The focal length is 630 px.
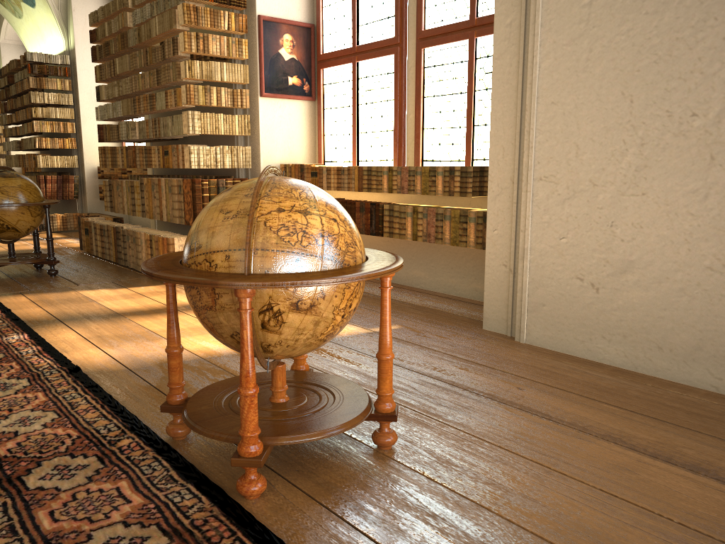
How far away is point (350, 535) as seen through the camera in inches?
97.7

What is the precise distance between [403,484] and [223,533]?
2.80 feet

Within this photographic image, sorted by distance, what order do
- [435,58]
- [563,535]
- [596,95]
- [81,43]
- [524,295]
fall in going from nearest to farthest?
[563,535] → [596,95] → [524,295] → [435,58] → [81,43]

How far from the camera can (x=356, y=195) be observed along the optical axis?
825 centimetres

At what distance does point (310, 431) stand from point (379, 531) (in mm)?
578

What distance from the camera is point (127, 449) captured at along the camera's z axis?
318cm

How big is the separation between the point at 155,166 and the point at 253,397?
6762 mm

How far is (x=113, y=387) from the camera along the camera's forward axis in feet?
13.6

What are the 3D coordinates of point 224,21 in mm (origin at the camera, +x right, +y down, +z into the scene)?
(-1699, -3226, 7704)

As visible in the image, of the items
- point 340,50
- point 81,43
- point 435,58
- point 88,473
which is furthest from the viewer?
point 81,43

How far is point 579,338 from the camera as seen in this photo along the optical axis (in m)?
4.79

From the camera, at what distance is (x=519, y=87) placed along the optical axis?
504 cm

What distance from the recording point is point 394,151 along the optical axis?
7494 millimetres

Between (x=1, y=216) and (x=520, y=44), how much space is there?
6545 mm

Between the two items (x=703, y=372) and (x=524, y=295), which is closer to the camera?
(x=703, y=372)

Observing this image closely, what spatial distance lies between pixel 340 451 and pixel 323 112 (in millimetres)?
6249

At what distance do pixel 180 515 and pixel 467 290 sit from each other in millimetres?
4847

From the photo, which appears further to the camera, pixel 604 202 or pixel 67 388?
pixel 604 202

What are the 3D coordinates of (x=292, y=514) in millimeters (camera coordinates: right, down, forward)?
(-292, 964, 2632)

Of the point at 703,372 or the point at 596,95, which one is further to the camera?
the point at 596,95

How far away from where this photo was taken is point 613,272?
451 cm

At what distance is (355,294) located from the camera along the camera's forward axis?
2978 millimetres

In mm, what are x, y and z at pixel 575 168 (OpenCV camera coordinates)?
(1577, -857, 4654)
